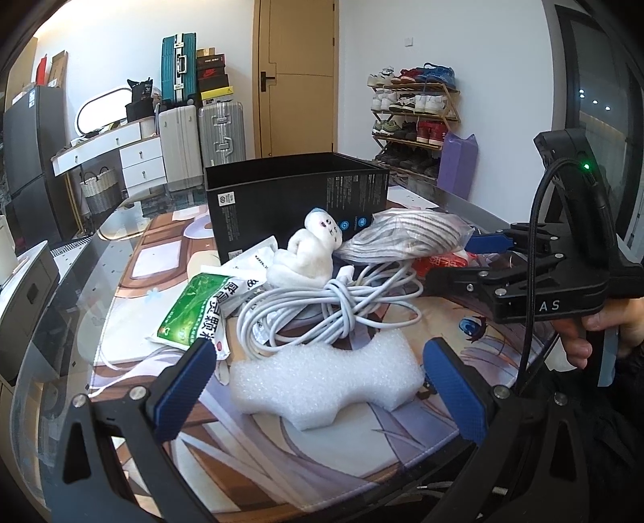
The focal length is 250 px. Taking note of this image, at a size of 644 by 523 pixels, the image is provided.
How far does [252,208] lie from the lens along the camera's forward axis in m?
0.19

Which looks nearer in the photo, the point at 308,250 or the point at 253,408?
the point at 253,408

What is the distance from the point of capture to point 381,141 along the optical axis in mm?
1901

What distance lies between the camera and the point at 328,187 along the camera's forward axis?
21.3 centimetres

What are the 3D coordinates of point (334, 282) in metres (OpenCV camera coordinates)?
(0.008, 0.008, 0.143)

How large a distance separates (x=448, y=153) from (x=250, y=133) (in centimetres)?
181.0

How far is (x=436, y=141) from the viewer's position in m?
1.30

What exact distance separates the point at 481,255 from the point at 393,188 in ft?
0.78

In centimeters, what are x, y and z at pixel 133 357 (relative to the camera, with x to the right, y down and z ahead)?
(-12.8, 6.1, 12.5)

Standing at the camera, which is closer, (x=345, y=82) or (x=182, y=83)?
(x=182, y=83)

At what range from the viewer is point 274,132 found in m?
2.21

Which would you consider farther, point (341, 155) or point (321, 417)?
point (341, 155)

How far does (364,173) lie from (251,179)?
14.3 centimetres

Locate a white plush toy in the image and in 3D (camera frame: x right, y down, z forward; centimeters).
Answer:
(310,252), at (-0.7, -1.0, 16.2)

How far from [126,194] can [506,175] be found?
2.74m

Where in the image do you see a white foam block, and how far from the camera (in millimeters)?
[326,376], 105 millimeters

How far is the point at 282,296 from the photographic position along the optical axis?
137 millimetres

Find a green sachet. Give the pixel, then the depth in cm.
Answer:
(193, 308), 14.8 cm

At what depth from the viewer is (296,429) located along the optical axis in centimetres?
10.2

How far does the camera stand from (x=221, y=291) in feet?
0.49

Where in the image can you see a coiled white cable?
[322, 314]
